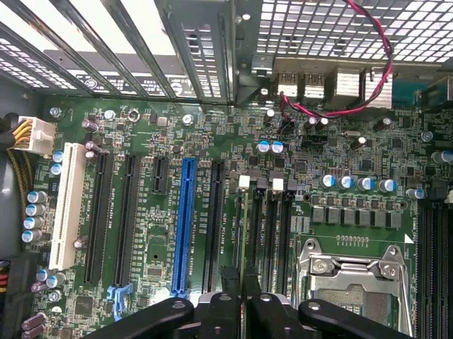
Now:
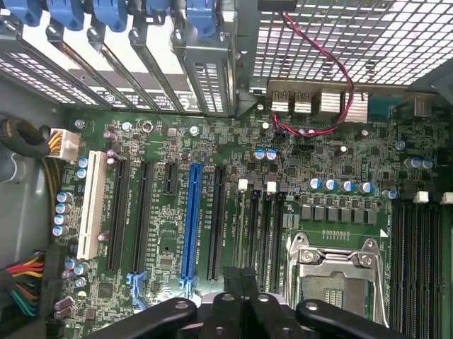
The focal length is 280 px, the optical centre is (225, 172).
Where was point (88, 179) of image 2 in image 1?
[63, 175]
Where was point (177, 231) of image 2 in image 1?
[167, 236]
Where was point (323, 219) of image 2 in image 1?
[337, 222]
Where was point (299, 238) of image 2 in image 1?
[309, 244]
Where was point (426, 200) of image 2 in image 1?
out of view
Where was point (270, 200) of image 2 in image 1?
[275, 201]
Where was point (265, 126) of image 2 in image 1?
[270, 113]
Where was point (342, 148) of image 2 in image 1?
[361, 139]
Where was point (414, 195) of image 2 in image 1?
[446, 195]
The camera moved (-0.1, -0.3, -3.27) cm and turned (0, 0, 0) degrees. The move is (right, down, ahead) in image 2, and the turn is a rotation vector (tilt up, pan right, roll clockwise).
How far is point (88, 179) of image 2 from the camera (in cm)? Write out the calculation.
In image 1: (63, 175)
Lens distortion: small
Without the rotation = (63, 175) rotated by (0, 0, 0) degrees = (63, 175)
Disparity in x = 63 − 88 = -25 px
Pixels from centre = 63 − 225 = -162 px
Depth = (focal length × move right − pixels from centre × move ahead) ÷ disparity = (280 × (-0.1) − (-162) × (-3.27)) ÷ (-25) = (-28 − 529.74) ÷ (-25) = -557.74 ÷ (-25) = 22.3 cm
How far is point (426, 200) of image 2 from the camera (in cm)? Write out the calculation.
In image 1: out of view, so can't triangulate
Estimated depth ≈ 20.7 cm
